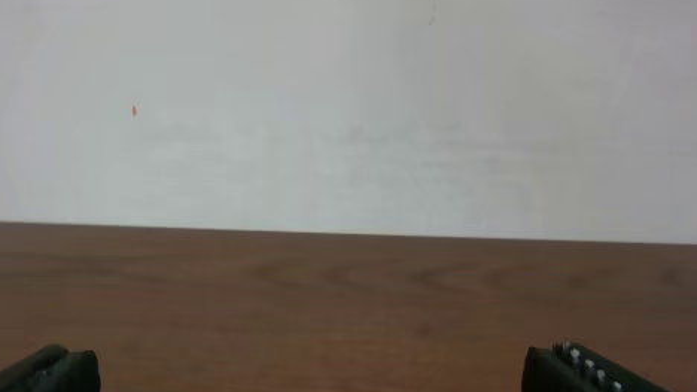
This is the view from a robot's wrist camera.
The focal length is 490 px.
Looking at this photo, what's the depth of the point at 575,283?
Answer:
0.622m
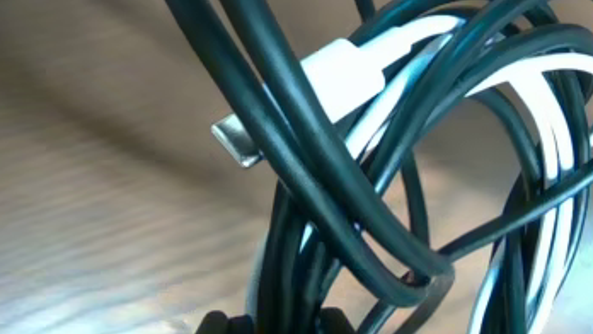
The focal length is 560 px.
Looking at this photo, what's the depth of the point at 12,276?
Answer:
0.214m
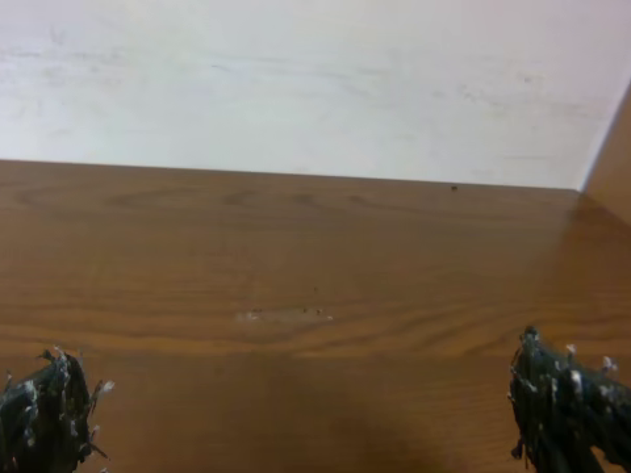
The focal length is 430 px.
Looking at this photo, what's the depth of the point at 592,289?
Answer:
0.459m
